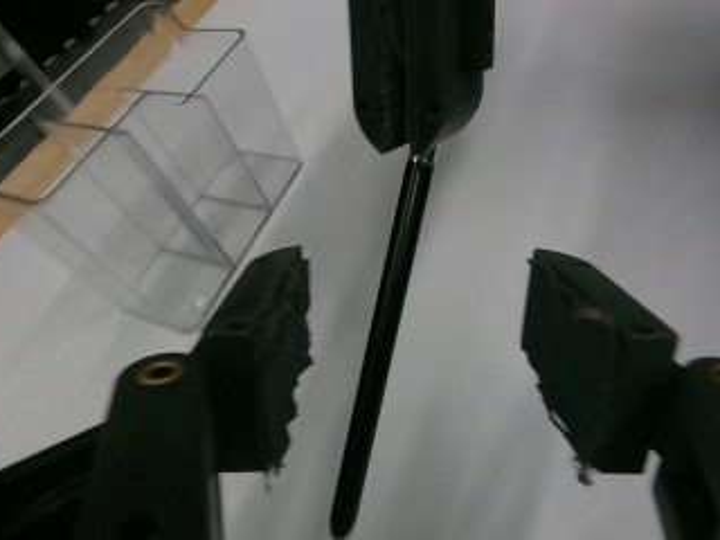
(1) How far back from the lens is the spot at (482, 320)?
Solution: Looks like 21.5 cm.
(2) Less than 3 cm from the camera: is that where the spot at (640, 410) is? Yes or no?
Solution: No
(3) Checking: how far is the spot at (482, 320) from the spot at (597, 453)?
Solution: Somewhere around 13.8 cm.
